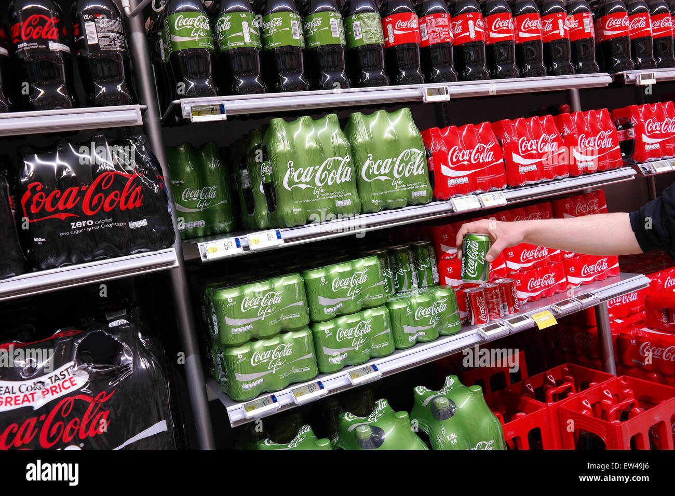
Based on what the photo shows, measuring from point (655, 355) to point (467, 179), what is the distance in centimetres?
149

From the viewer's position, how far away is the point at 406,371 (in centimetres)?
291

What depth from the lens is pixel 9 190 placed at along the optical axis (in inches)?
57.6

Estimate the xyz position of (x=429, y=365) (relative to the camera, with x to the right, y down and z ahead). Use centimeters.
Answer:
(56, 72, 293)

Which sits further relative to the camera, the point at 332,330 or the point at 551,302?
the point at 551,302

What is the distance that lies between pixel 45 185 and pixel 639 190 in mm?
3786

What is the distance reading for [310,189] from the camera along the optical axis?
5.98ft

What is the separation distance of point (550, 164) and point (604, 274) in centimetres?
71

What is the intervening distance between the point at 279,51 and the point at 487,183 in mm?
1084

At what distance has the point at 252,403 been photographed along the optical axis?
5.58ft

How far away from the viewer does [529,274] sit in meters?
2.35

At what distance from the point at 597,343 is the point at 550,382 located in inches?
18.1

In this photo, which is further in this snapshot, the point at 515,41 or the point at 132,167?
the point at 515,41

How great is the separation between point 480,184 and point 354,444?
1.25 metres

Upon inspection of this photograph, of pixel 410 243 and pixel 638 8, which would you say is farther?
pixel 638 8

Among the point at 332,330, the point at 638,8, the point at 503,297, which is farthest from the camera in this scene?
the point at 638,8

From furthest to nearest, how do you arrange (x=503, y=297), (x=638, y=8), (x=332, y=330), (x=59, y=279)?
1. (x=638, y=8)
2. (x=503, y=297)
3. (x=332, y=330)
4. (x=59, y=279)

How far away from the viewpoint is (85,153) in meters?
1.53

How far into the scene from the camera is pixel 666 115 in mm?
2670

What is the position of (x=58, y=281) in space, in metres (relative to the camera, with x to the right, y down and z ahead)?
(-0.84, 0.10, 1.45)

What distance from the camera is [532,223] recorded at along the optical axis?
5.78 feet

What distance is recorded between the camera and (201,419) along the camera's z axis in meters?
1.79
